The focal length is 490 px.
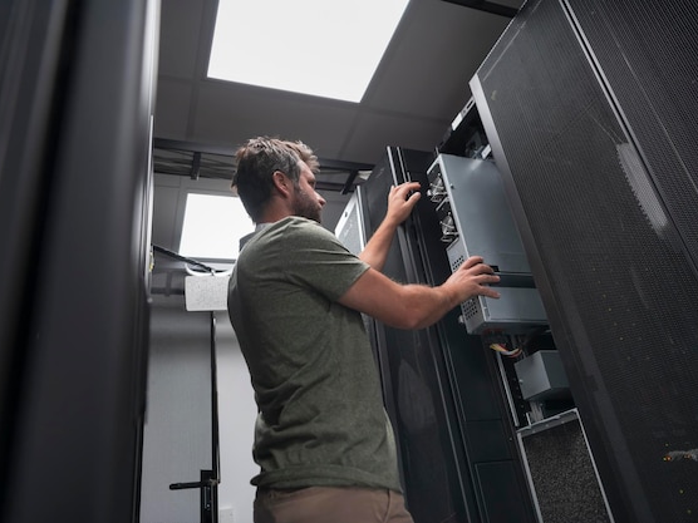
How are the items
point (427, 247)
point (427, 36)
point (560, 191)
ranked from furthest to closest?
1. point (427, 36)
2. point (427, 247)
3. point (560, 191)

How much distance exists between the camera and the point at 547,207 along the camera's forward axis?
0.98m

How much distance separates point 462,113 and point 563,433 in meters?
0.88

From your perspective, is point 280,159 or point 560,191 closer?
point 560,191

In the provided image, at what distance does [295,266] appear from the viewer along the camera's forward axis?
36.8 inches

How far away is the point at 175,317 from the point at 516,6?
8.13ft

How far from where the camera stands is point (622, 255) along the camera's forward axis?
32.4 inches

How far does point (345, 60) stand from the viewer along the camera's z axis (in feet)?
7.28

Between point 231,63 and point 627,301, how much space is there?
1.92m

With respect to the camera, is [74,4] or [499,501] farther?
[499,501]

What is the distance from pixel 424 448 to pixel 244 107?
5.89ft

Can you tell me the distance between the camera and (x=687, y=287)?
717 millimetres

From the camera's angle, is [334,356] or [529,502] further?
[529,502]

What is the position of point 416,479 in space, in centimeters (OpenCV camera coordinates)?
(18, 60, 135)

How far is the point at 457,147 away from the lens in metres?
1.52

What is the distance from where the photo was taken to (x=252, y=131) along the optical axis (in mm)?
2528

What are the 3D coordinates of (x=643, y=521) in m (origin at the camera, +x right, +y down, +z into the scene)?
(0.45, 0.40, 0.75)

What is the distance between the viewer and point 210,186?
286 centimetres

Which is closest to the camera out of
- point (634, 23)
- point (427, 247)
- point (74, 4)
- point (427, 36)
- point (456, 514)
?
point (74, 4)

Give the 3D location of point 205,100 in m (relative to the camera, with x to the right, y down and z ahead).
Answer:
(-0.69, -0.77, 2.33)

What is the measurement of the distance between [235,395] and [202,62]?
2.16 metres

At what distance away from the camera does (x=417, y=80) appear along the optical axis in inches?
94.6

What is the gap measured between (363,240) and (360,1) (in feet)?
3.24
